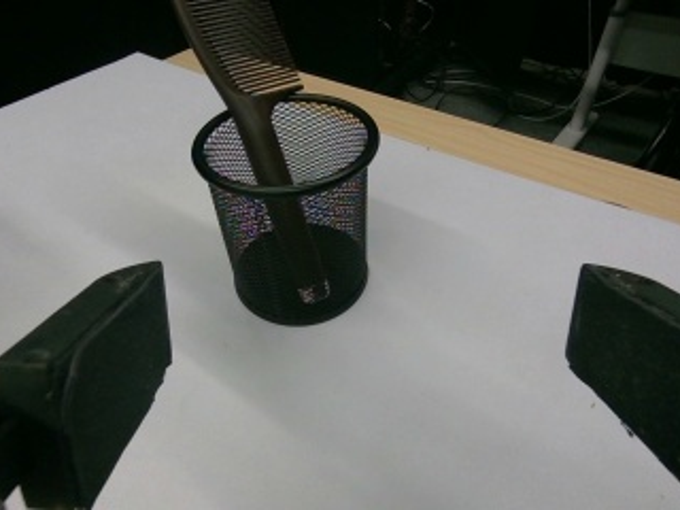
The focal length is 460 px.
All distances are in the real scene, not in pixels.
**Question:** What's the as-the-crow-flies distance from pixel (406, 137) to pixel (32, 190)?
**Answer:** around 32.6 cm

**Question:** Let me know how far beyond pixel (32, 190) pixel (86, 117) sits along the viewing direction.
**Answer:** around 8.2 cm

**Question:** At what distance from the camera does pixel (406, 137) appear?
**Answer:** around 44.1 cm

